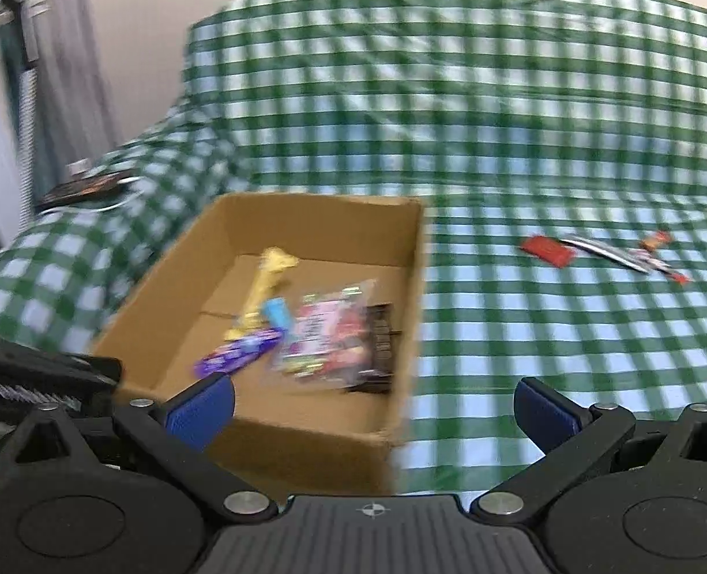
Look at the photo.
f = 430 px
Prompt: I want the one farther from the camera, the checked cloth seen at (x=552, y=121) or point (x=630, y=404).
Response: The checked cloth seen at (x=552, y=121)

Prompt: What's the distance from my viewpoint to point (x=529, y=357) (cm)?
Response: 47.1 cm

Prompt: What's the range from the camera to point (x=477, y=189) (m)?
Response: 0.770 m

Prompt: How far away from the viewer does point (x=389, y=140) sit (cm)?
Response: 77.1 cm

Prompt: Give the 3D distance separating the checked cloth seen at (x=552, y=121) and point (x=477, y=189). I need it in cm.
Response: 19.7 cm

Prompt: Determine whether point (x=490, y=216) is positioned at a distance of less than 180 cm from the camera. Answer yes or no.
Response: Yes

